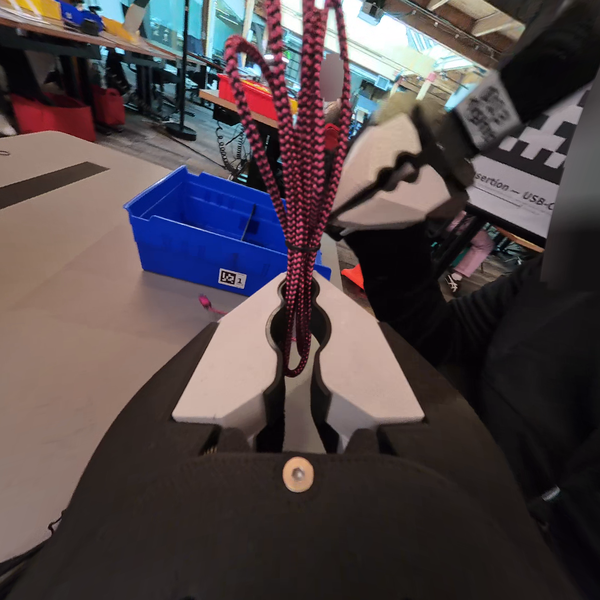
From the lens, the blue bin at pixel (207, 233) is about 33.0 centimetres away.
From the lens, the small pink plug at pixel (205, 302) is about 35.5 centimetres away.
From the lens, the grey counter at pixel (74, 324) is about 28.7 centimetres away.
